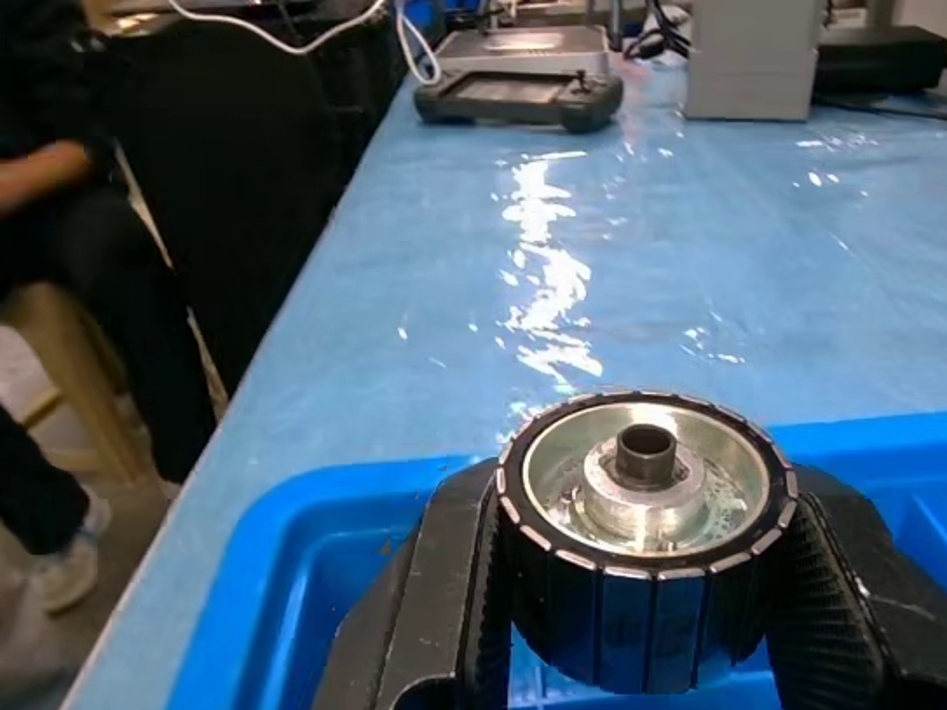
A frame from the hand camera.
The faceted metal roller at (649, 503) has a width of 3.0 cm.
